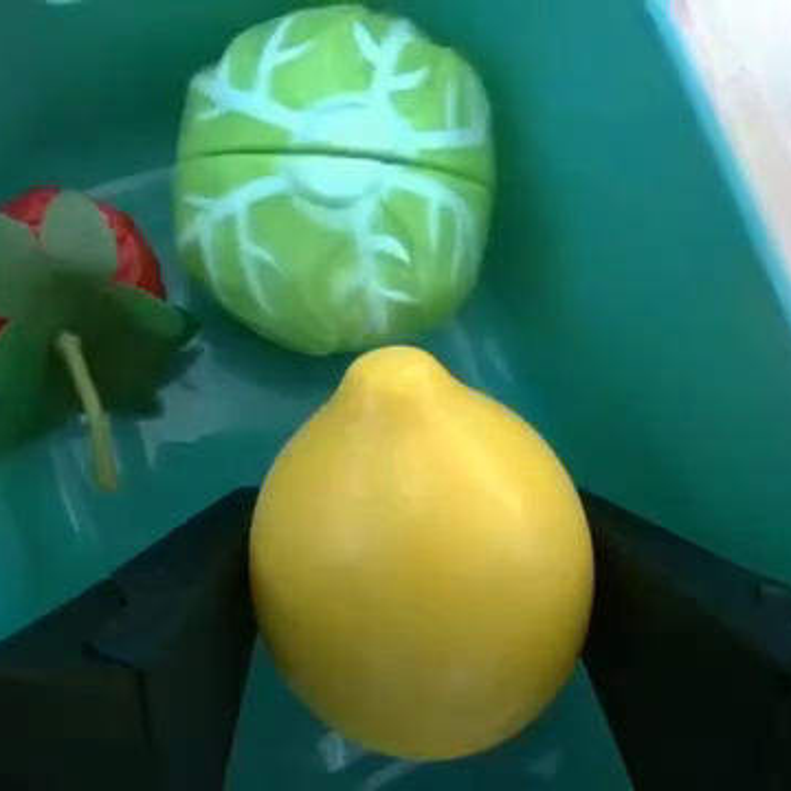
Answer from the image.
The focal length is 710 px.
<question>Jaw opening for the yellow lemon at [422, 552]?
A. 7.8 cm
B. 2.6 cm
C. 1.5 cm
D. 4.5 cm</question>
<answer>D</answer>
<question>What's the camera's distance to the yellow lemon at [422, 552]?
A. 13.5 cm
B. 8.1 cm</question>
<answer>B</answer>
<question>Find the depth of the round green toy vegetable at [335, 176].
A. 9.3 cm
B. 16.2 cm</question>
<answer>A</answer>
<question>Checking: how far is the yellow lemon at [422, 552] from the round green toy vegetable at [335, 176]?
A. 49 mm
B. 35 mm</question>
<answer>A</answer>
